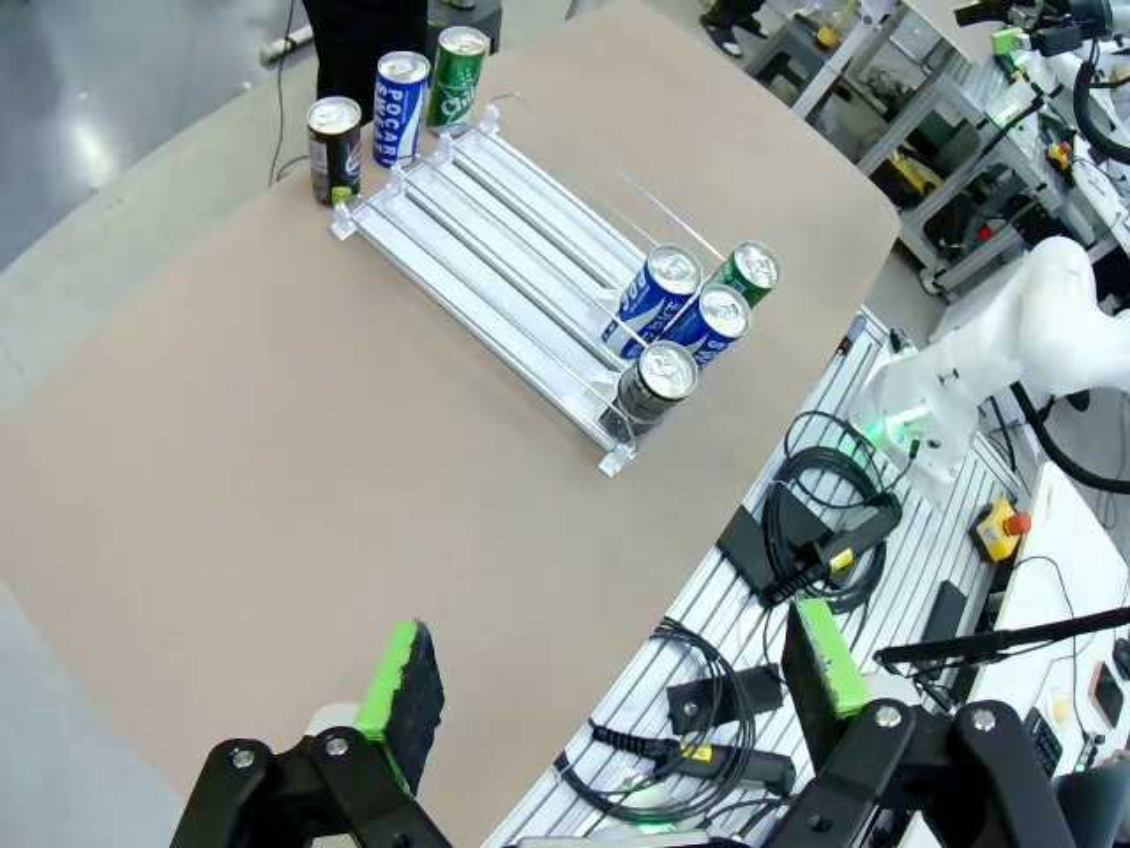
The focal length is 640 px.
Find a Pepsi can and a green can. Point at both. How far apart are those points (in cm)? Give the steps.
Pepsi can: pixel (401, 71), depth ≈ 54.3 cm
Green can: pixel (751, 269), depth ≈ 55.9 cm
Difference in the image plane ≈ 38.7 cm
Depth difference = 55.9 − 54.3 = 1.6 cm
Straight-line distance = √(difference in the image plane² + depth difference²) = √(38.7² + 1.6²) = 38.7 cm
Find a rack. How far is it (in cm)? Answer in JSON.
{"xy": [491, 234], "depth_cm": 65.6}
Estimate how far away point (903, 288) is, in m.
2.200
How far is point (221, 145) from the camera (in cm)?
158.8
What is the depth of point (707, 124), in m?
0.830
